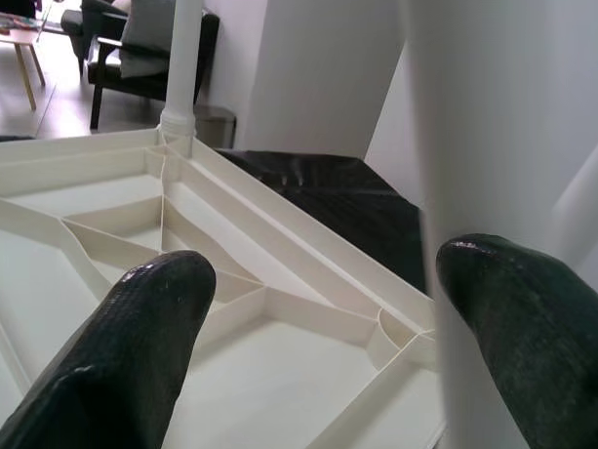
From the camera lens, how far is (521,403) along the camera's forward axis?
0.071m

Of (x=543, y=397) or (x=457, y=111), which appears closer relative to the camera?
(x=543, y=397)

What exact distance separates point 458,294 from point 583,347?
0.034 metres

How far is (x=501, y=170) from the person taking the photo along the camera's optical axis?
3.77 inches

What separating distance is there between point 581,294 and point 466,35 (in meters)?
0.060

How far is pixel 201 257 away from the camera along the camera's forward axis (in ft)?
0.333

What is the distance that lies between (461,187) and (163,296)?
0.072m

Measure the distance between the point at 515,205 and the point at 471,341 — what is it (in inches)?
1.37

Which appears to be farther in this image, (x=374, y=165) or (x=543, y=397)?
(x=374, y=165)

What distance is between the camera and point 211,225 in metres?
0.363

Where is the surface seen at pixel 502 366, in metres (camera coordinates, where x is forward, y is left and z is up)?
(0.075, -0.039, -0.027)

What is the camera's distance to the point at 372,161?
2.579ft

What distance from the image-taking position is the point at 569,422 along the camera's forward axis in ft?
0.200

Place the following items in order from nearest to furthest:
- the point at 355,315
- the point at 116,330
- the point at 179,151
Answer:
the point at 116,330, the point at 355,315, the point at 179,151

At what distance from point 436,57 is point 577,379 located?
71 mm

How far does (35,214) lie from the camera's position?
283 mm

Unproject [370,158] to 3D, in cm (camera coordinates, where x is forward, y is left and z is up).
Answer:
(79.7, -14.4, 13.3)

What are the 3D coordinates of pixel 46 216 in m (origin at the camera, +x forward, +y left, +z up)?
(0.281, 0.181, 0.006)

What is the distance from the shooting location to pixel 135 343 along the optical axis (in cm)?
6.3

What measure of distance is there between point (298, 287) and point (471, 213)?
0.231 meters

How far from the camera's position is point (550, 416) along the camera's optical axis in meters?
0.064

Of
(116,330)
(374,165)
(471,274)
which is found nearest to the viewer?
(116,330)
